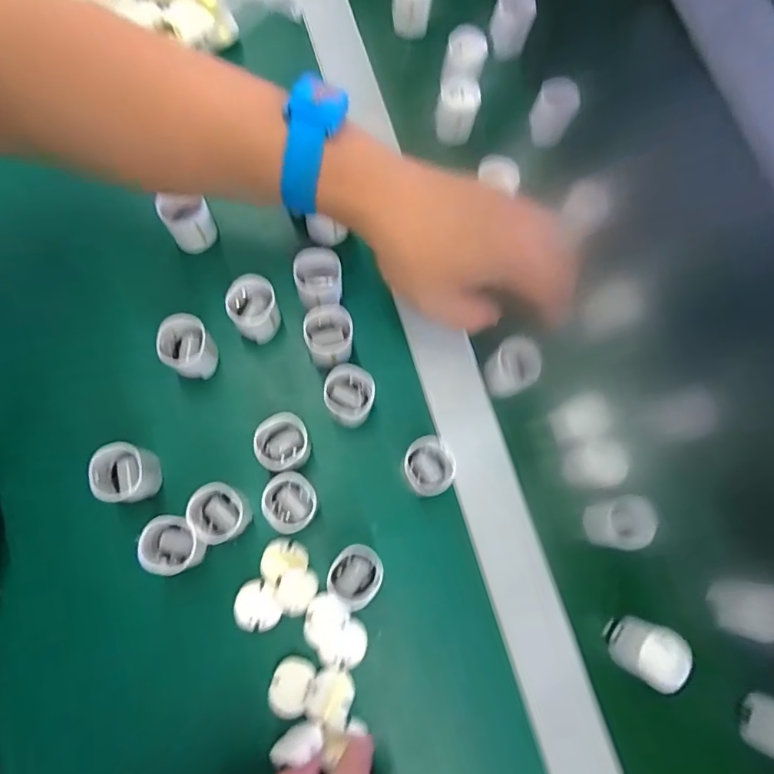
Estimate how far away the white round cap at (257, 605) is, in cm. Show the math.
Endpoints: (258, 578), (258, 632)
Physical span ≈ 3.2 cm
Span in pixels = 632 − 578 = 54 px
Focal length ≈ 500 px
Depth = focal length × physical span / span in pixels = 500 × 3.2 / 54 = 29.6 cm
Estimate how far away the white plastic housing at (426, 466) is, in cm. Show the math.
Endpoints: (429, 435), (429, 497)
Physical span ≈ 3.9 cm
Span in pixels = 497 − 435 = 62 px
Depth = focal length × physical span / span in pixels = 500 × 3.9 / 62 = 31.5 cm
